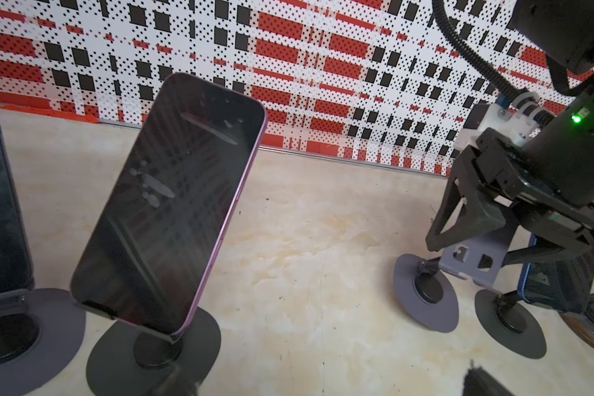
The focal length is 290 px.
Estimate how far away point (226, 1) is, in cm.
41.5
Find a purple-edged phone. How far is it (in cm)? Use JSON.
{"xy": [150, 254], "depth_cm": 17.2}
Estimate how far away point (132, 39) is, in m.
0.421
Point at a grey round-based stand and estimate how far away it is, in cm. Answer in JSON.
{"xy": [118, 380], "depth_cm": 19.8}
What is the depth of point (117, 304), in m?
0.166
